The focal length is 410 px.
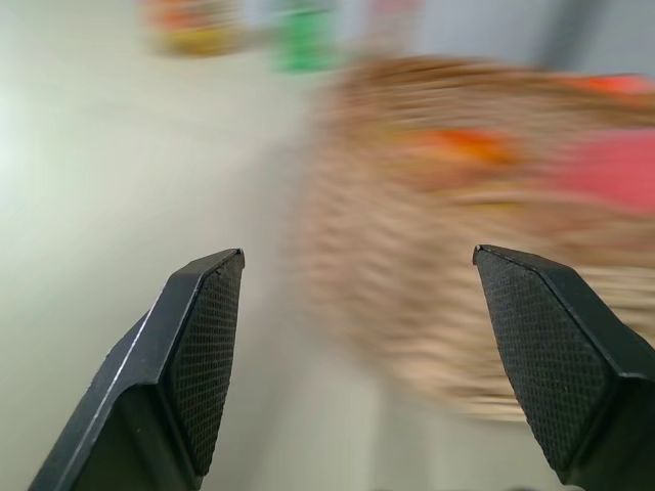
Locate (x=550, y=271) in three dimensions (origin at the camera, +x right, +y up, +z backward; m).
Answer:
(0.042, -0.005, -0.074)

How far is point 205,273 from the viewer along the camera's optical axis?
0.077 meters

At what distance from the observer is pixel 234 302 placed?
0.095 metres

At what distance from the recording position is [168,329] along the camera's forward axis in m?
0.064

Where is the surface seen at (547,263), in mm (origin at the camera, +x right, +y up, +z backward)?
(43, -3, -77)

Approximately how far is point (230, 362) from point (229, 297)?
0.047 ft

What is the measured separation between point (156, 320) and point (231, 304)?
28 mm

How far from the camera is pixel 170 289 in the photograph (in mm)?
71

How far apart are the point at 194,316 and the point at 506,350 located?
2.56 inches

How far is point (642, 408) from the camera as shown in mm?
56

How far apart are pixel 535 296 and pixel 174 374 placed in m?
0.064

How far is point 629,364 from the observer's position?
0.057 meters

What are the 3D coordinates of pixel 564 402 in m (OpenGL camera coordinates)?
(0.040, -0.026, -0.066)

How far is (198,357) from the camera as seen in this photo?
2.68 inches

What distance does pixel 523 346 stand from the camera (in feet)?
0.258

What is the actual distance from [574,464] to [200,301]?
0.068 m

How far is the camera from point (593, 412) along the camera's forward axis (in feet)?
0.198
